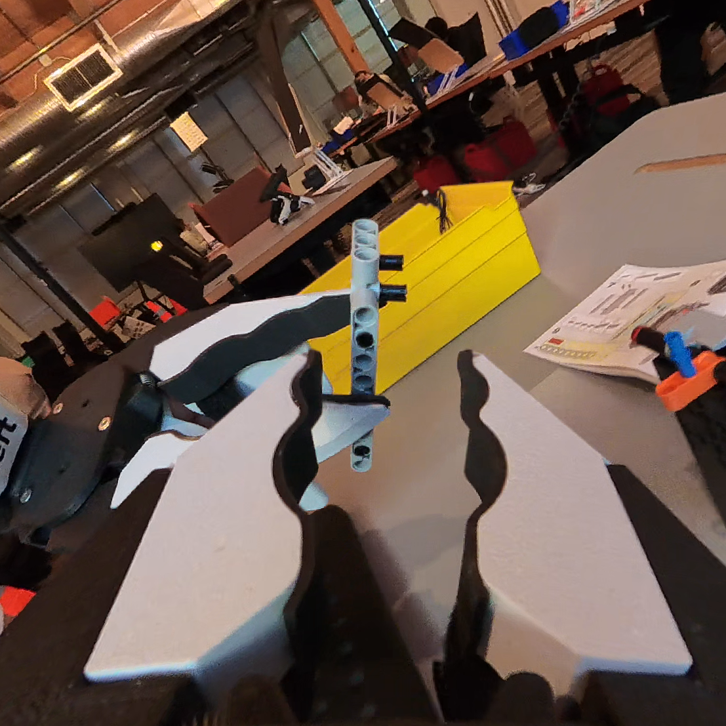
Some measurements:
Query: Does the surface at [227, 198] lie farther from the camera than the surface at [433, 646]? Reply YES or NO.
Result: YES
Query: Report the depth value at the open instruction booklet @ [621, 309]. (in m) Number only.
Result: 0.417
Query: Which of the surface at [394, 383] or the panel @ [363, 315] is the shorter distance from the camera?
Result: panel @ [363, 315]
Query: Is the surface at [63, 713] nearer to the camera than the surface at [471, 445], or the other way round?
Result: surface at [63, 713]
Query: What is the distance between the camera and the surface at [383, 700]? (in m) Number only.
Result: 0.244
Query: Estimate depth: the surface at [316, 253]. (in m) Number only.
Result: 1.814
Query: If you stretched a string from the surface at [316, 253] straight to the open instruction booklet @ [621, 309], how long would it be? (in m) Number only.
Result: 1.476
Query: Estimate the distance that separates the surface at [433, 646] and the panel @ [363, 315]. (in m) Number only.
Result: 0.215
